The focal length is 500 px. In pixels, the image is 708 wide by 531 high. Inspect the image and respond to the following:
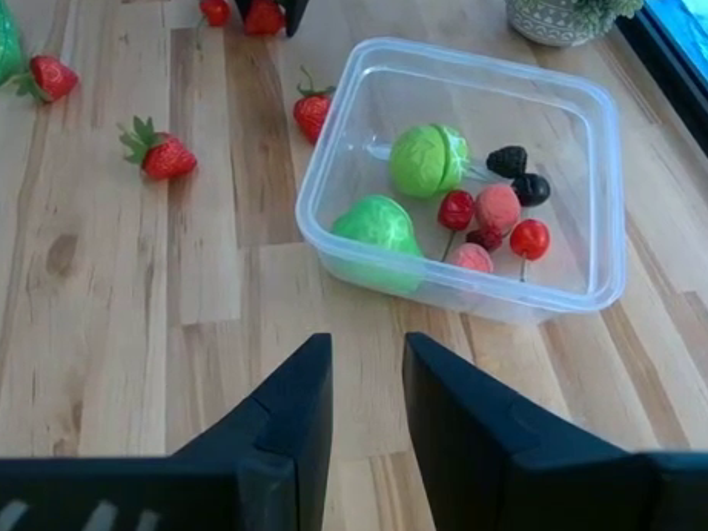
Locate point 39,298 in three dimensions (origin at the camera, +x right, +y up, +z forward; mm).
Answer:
(-182, -19, 277)

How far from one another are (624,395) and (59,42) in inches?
18.49

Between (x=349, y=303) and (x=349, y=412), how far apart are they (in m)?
0.07

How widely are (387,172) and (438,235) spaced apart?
2.32 inches

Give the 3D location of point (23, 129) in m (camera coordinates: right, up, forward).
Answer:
(-0.231, 0.095, 0.334)

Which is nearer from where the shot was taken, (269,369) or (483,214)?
(269,369)

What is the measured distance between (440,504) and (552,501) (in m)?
0.04

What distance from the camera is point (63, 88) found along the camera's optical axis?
1.144ft

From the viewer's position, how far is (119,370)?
0.26m

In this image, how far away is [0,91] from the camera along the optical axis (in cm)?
34.9

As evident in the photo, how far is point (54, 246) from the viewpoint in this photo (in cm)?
29.5

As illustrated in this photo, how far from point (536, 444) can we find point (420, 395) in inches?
1.21

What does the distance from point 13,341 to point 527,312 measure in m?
0.29

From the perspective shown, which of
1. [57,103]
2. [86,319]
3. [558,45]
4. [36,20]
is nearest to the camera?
[86,319]

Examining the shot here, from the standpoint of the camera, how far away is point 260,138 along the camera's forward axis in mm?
355

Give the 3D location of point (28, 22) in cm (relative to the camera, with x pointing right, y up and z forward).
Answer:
(-26.3, 19.7, 38.7)

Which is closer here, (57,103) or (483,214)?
(483,214)

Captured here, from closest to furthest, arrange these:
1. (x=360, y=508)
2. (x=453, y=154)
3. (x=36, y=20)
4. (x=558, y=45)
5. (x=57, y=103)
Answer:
1. (x=360, y=508)
2. (x=453, y=154)
3. (x=57, y=103)
4. (x=36, y=20)
5. (x=558, y=45)

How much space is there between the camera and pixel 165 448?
0.813 ft

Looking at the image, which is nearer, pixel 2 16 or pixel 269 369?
pixel 269 369

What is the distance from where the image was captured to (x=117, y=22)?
39.8 cm

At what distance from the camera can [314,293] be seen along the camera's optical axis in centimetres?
30.1

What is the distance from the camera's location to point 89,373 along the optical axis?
0.26 meters
